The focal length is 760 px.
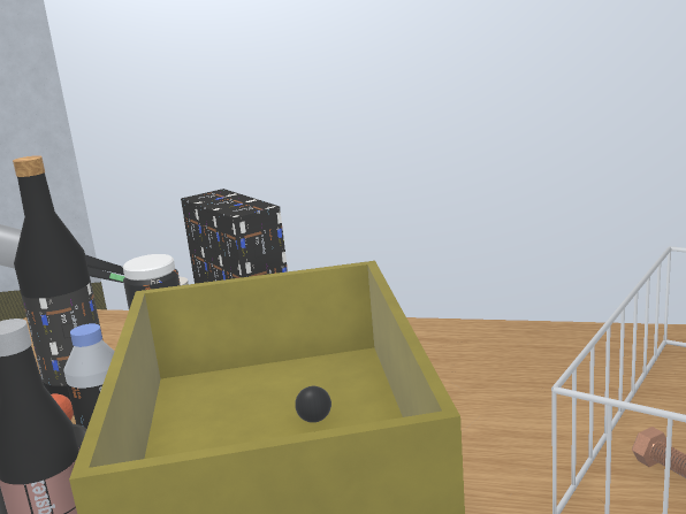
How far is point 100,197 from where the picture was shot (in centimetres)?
139.1

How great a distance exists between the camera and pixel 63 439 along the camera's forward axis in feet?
1.95

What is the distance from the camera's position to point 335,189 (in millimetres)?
1262

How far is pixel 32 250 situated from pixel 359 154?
0.55 m

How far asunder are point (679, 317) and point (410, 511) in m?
0.73

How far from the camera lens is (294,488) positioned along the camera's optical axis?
1.982 ft

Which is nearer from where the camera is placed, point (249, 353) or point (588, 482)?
point (588, 482)

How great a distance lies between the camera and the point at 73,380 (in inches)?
31.85

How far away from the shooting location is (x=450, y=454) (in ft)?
2.02

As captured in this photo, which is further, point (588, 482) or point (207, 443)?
point (207, 443)

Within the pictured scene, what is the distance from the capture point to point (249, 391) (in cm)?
92.5

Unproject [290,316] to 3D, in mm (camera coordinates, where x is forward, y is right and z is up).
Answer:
(977, -66, -76)

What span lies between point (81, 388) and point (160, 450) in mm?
105

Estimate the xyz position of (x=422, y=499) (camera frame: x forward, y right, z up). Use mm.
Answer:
(624, 66, -199)

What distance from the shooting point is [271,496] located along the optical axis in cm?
60.4

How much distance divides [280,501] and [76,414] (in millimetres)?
322
